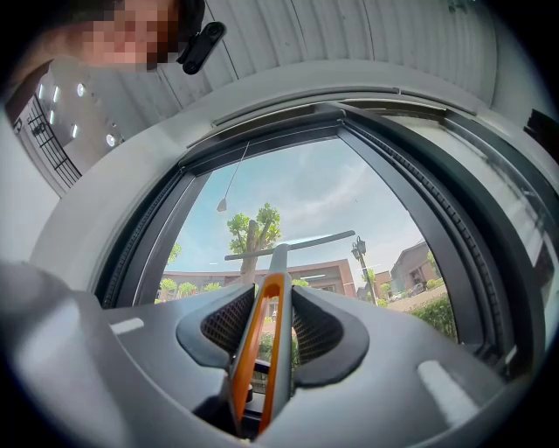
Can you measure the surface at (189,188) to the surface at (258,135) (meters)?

About 0.435 meters.

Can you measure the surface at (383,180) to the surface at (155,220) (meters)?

About 0.770 meters.

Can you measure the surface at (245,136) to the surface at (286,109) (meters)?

About 0.262 meters.

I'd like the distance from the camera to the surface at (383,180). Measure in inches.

Close to 11.1 inches.

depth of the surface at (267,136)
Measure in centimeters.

Estimated at 48.8 centimeters.

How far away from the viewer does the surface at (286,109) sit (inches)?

21.2 inches or so.

